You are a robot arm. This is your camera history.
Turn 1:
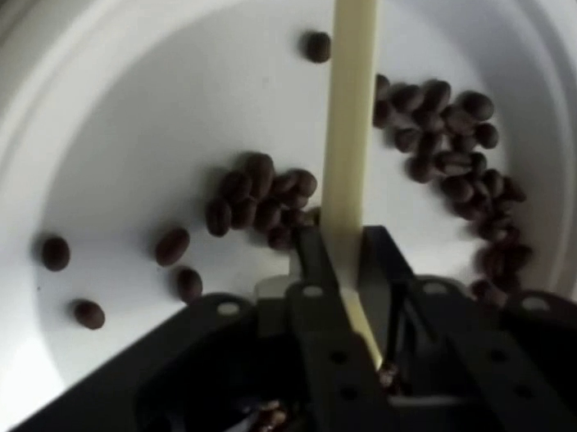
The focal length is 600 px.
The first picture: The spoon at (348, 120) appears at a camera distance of 0.15 m.
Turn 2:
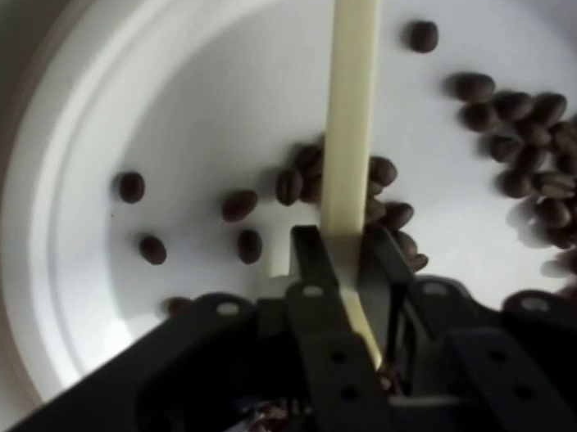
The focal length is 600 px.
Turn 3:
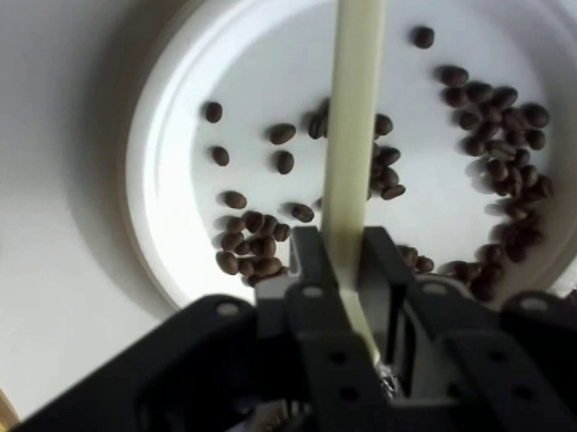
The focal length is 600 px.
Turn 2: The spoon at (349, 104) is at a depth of 0.15 m.
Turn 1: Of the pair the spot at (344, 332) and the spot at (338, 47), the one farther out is the spot at (338, 47).
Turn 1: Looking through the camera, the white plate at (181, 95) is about 0.16 m away.
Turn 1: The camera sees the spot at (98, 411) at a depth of 0.09 m.
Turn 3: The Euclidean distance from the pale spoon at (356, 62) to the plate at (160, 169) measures 0.14 m.
